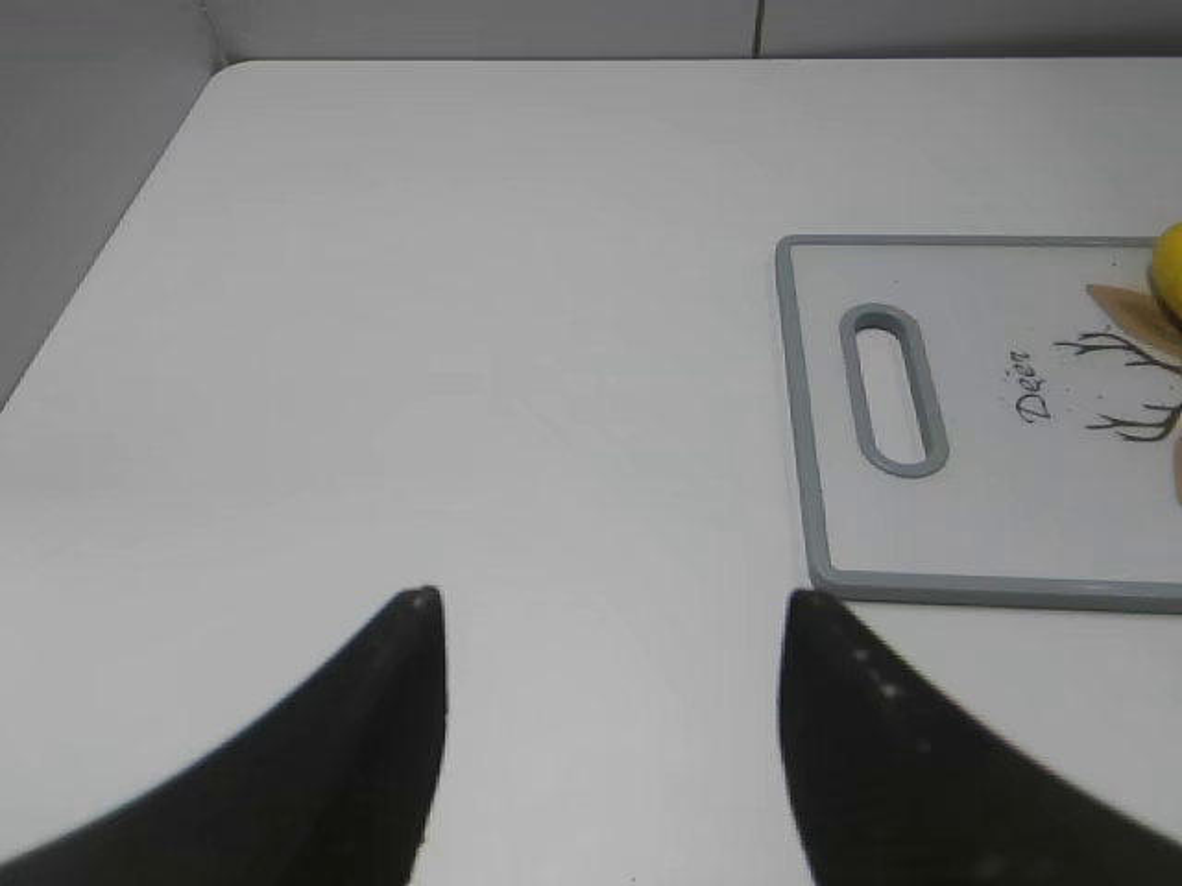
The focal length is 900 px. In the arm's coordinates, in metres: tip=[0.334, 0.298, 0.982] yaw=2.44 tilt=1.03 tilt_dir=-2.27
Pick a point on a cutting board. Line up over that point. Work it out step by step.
Cutting board: pixel (1031, 392)
Spot straight below the gripper: below the image
Error right in the image ≈ 0.205 m
Error up in the image ≈ 0.233 m
Image right, in the arm's axes = (cos(yaw), sin(yaw)) = (cos(2.44), sin(2.44)) = (-0.764, 0.645)
Image up, in the arm's axes = (-sin(yaw), cos(yaw)) = (-0.645, -0.764)
Move = error right × image right + error up × image up = 0.205 × (-0.764, 0.645) + 0.233 × (-0.645, -0.764) = (-0.307, -0.046) m
Target = tip + move = (0.334, 0.298) + (-0.307, -0.046) = (0.027, 0.252) m
Distance to move = √((-0.307)² + (-0.046)²) = 0.310 m
Lined up before the move (within 0.02 m)? 0.310 ≥ 0.02, so no
